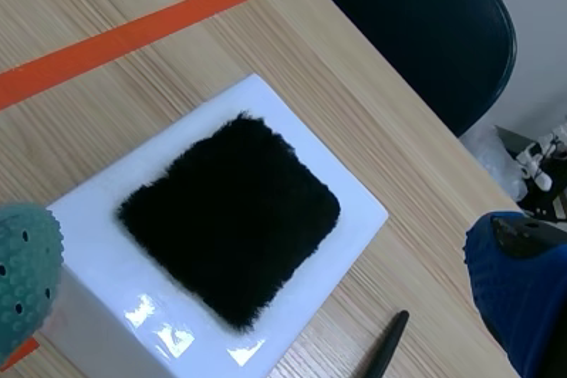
What's the overall length of the box located at column 158, row 351 (centimeters)?
=> around 16.7 cm
Please work out how wide the box located at column 158, row 351 is. [centimeters]
=> around 10.8 cm
Could you estimate how far the box located at column 158, row 351 is from the camera (centimeters)?
=> around 21.5 cm
